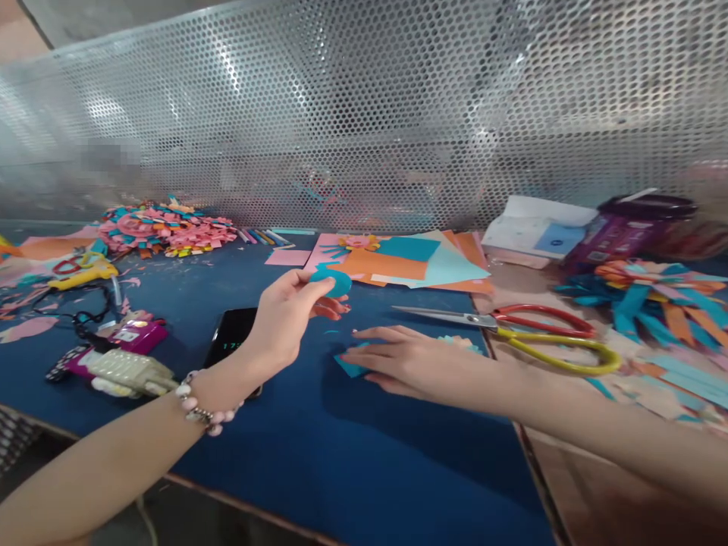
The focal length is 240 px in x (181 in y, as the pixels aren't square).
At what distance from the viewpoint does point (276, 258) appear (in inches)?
19.52

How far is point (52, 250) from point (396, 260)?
934 mm

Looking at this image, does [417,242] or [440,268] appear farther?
[417,242]

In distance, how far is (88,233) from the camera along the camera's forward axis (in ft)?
2.024

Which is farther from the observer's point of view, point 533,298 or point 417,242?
point 417,242

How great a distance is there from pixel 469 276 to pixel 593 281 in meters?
0.164

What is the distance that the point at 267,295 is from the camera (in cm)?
20.1

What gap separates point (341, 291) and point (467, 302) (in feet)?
0.822

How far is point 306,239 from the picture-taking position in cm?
57.8

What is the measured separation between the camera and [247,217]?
0.708m

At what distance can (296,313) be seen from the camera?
18.5 centimetres

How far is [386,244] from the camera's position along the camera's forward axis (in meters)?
0.547

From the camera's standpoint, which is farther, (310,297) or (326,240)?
(326,240)

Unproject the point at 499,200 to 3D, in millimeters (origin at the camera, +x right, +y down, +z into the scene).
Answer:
(260, -191, 548)

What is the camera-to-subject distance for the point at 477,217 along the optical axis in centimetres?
57.3

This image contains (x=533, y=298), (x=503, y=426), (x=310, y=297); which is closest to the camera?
(x=310, y=297)

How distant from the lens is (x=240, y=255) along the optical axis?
0.505 m

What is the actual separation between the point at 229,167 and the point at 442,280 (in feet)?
3.173

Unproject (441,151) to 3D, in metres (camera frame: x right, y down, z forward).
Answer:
(0.162, -0.351, 0.576)

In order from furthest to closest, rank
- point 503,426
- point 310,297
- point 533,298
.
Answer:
1. point 533,298
2. point 503,426
3. point 310,297

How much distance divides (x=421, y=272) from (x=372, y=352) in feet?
0.818

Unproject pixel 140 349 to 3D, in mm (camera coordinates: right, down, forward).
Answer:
(-276, 128, 244)

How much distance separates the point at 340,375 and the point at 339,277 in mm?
151
